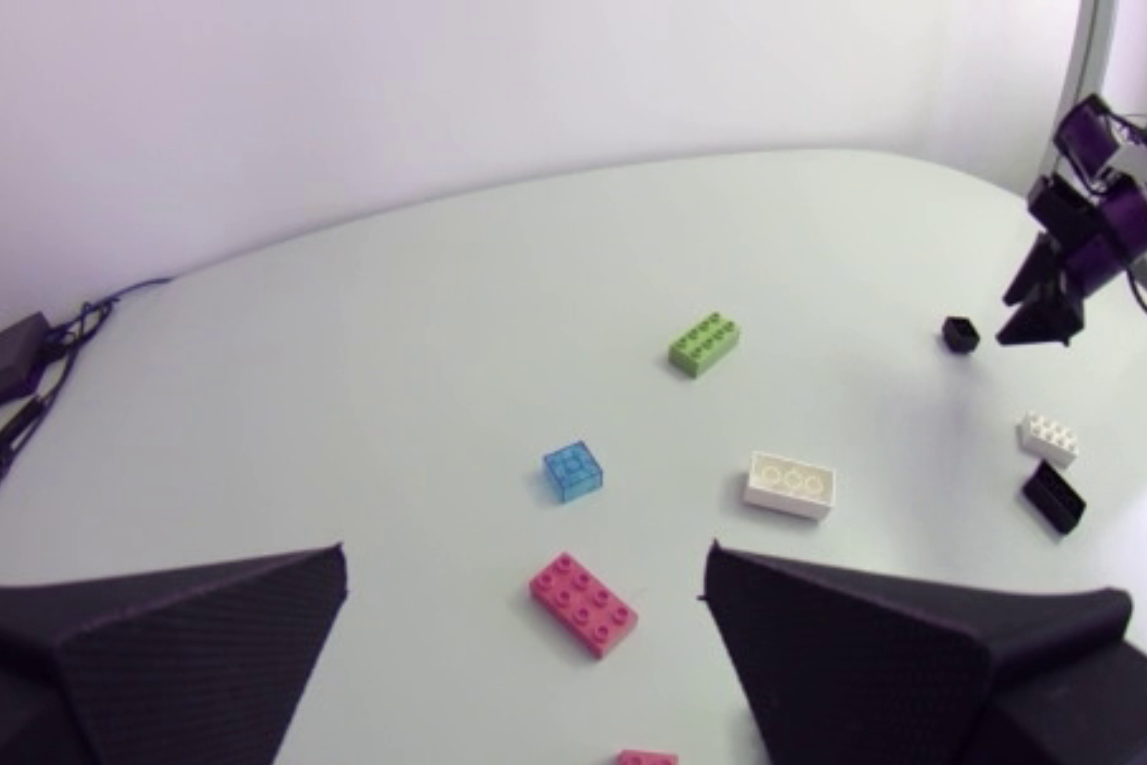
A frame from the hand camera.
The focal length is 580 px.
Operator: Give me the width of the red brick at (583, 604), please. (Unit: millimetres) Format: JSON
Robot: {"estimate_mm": 36}
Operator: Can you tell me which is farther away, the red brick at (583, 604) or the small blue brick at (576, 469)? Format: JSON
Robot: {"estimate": "small blue brick"}
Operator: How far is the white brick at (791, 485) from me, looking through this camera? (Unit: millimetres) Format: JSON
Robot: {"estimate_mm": 371}
